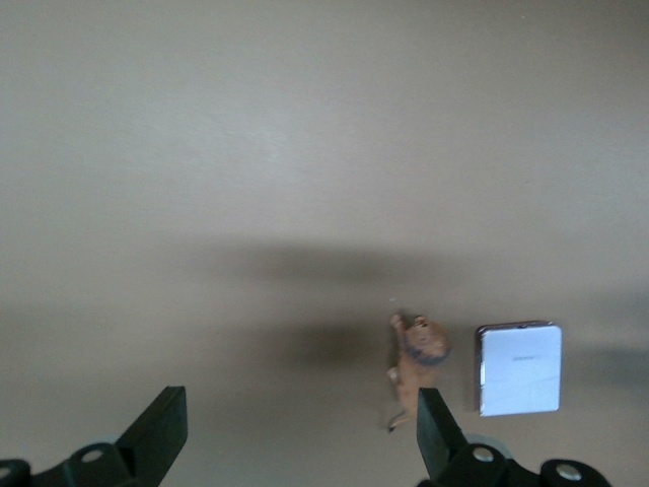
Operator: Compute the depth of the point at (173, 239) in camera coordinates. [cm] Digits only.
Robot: 33
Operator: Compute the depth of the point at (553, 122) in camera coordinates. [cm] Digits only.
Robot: 35
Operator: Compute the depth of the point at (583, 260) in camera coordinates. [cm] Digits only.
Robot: 37
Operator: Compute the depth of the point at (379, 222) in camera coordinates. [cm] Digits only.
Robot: 34
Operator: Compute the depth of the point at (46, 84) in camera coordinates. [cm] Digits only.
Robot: 31
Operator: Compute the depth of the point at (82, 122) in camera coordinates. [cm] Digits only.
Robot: 31
